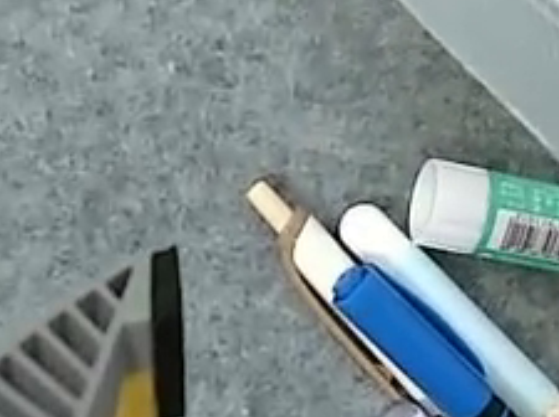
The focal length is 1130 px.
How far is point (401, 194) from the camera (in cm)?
26.0
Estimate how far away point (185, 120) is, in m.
0.255
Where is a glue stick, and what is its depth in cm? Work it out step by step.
Pixel: (532, 224)
Edges: (541, 269), (557, 183)
Apparent span = √((557 - 541)² + (269 - 183)²) = 87 px
Real span ≈ 1.9 cm
Depth = focal length × real span / apparent span = 1130 × 1.9 / 87 = 24.7 cm
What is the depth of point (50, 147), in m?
0.252
